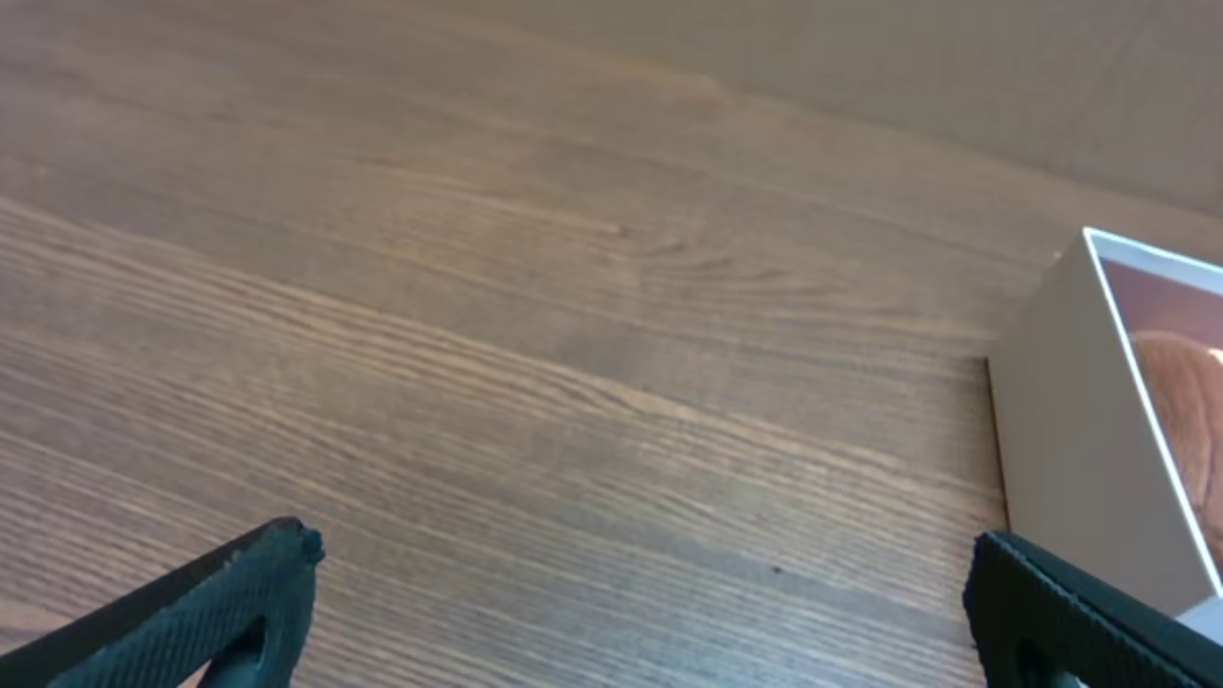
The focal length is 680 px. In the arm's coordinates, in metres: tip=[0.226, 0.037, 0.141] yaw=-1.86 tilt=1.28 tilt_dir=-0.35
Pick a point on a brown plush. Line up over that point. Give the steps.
Brown plush: at (1197, 396)
Where the gripper would land: below the image
Error right in the image ≈ 0.226 m
Error up in the image ≈ 0.118 m
Image right, in the arm's axes = (cos(yaw), sin(yaw)) = (cos(-1.86), sin(-1.86)) = (-0.285, -0.958)
Image up, in the arm's axes = (-sin(yaw), cos(yaw)) = (0.958, -0.285)
Move = error right · image right + error up · image up = 0.226 · (-0.285, -0.958) + 0.118 · (0.958, -0.285) = (0.049, -0.250) m
New position = tip + move = (0.226, 0.037) + (0.049, -0.250) = (0.275, -0.213) m
Distance to move = √(0.049² + (-0.250)²) = 0.255 m
Already lined up (within 0.02 m)? 0.255 ≥ 0.02, so no
